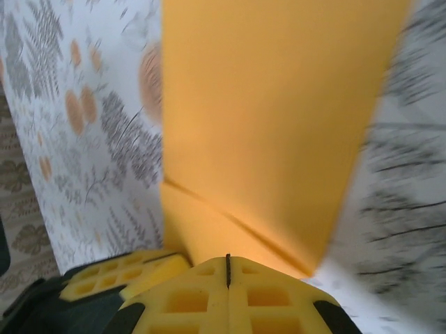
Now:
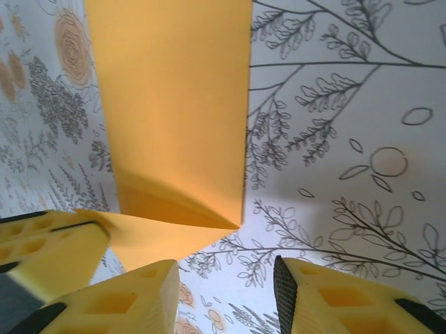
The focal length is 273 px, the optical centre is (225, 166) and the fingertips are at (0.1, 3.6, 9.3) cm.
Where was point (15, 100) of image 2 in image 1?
[82, 133]
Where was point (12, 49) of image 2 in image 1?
[87, 83]
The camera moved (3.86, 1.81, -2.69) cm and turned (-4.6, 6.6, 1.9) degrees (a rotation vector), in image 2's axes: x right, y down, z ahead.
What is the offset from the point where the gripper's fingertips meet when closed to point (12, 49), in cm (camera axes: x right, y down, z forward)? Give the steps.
In image 1: (87, 83)
Lens distortion: small
Corrected for the turn = (87, 83) rotated by (4.6, -6.6, -1.9) degrees = (37, 57)
Disparity in x = 37 − 12 = 25 px
Pixels from centre = 37 − 225 = -188 px
Depth = (focal length × move right − pixels from centre × move ahead) / disparity = (273 × 3.86 − (-188) × (-2.69)) / 25 = (1053.78 − 505.72) / 25 = 548.06 / 25 = 21.9 cm
Right of the camera ≈ -17.3 cm
Down from the camera ≈ -9.5 cm
Offset = (right, down, depth) − fingertips = (-17.3, -9.5, 21.9) − (0.1, 3.6, 9.3) = (-17.4, -13.1, 12.6) cm
Between the fingers? no
